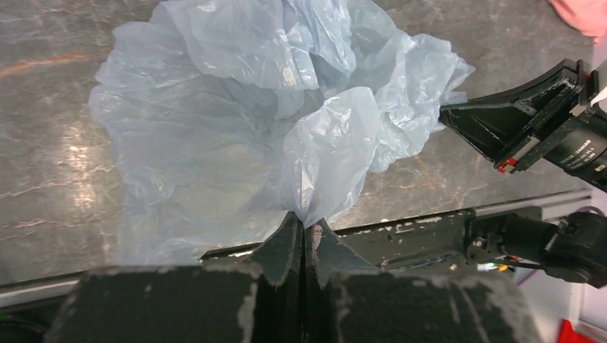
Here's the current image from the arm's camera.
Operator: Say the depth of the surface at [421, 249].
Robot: Approx. 41.5 cm
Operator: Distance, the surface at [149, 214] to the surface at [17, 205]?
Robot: Approx. 8.6 cm
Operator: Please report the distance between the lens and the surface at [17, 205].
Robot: Approx. 22.0 cm
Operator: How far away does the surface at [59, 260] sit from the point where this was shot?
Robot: Approx. 23.4 cm
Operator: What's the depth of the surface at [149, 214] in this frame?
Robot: Approx. 25.5 cm
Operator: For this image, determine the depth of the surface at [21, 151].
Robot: Approx. 21.8 cm
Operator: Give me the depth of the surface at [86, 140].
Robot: Approx. 23.5 cm
